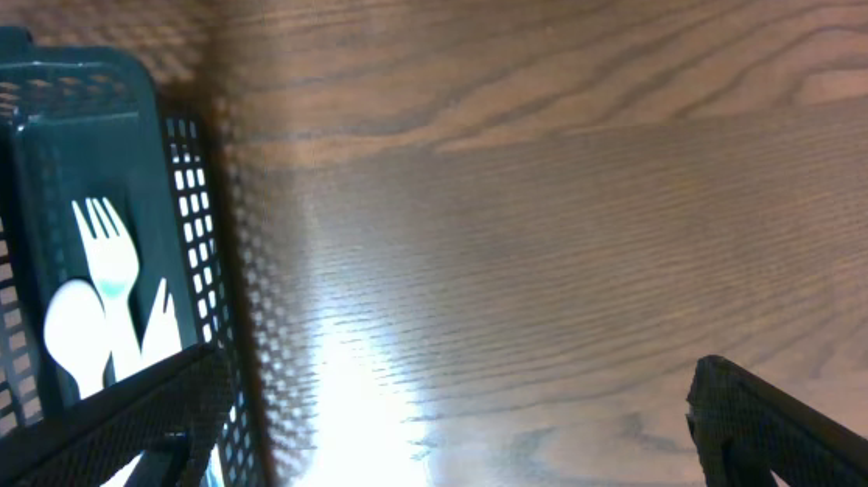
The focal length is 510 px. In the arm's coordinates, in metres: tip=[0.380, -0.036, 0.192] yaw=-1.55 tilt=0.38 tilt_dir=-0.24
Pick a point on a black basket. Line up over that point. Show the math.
Black basket: at (72, 137)
Spot straight below the gripper: (422, 242)
Gap right in the picture ≈ -0.191 m
Gap up in the picture ≈ 0.058 m
Picture right, in the arm's axes = (cos(yaw), sin(yaw)) = (cos(-1.55), sin(-1.55)) = (0.021, -1.000)
Picture up, in the arm's axes = (-sin(yaw), cos(yaw)) = (1.000, 0.021)
Move = gap right × picture right + gap up × picture up = -0.191 × (0.021, -1.000) + 0.058 × (1.000, 0.021) = (0.054, 0.192) m
Target = tip + move = (0.380, -0.036) + (0.054, 0.192) = (0.434, 0.156) m
Distance to move = √(0.054² + 0.192²) = 0.199 m
Lined up before the move (within 0.02 m)? 0.199 ≥ 0.02, so no
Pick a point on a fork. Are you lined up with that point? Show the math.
Fork: at (109, 248)
Spot straight below the gripper: (422, 242)
Gap right in the picture ≈ -0.171 m
Gap up in the picture ≈ -0.001 m
Picture right, in the arm's axes = (cos(yaw), sin(yaw)) = (cos(-1.55), sin(-1.55)) = (0.021, -1.000)
Picture up, in the arm's axes = (-sin(yaw), cos(yaw)) = (1.000, 0.021)
Move = gap right × picture right + gap up × picture up = -0.171 × (0.021, -1.000) + (-0.001) × (1.000, 0.021) = (-0.005, 0.171) m
Target = tip + move = (0.380, -0.036) + (-0.005, 0.171) = (0.375, 0.135) m
Distance to move = √((-0.005)² + 0.171²) = 0.171 m
Lined up (within 0.02 m)? 0.171 ≥ 0.02, so no
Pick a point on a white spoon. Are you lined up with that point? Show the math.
White spoon: at (75, 332)
Spot straight below the gripper: (422, 242)
Gap right in the picture ≈ -0.188 m
Gap up in the picture ≈ -0.047 m
Picture right, in the arm's axes = (cos(yaw), sin(yaw)) = (cos(-1.55), sin(-1.55)) = (0.021, -1.000)
Picture up, in the arm's axes = (-sin(yaw), cos(yaw)) = (1.000, 0.021)
Move = gap right × picture right + gap up × picture up = -0.188 × (0.021, -1.000) + (-0.047) × (1.000, 0.021) = (-0.051, 0.187) m
Target = tip + move = (0.380, -0.036) + (-0.051, 0.187) = (0.329, 0.151) m
Distance to move = √((-0.051)² + 0.187²) = 0.194 m
Lined up (within 0.02 m)? 0.194 ≥ 0.02, so no
